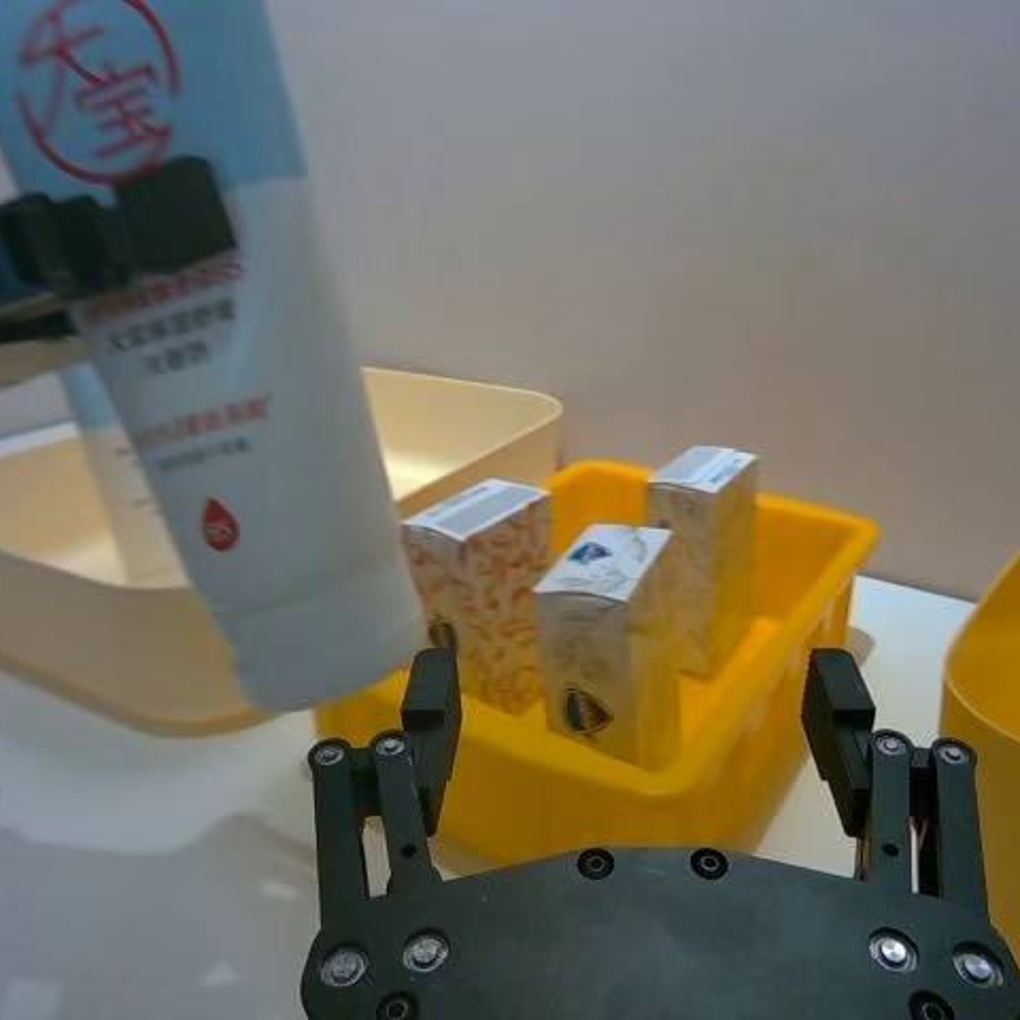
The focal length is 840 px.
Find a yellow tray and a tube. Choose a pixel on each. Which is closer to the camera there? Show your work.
Yellow tray: pixel (530, 795), depth ~ 27.2 cm
Tube: pixel (228, 366), depth ~ 17.7 cm
Comparison: 17.7 < 27.2
Answer: tube
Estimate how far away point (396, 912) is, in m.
0.11
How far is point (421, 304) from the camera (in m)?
0.65
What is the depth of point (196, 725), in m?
0.37
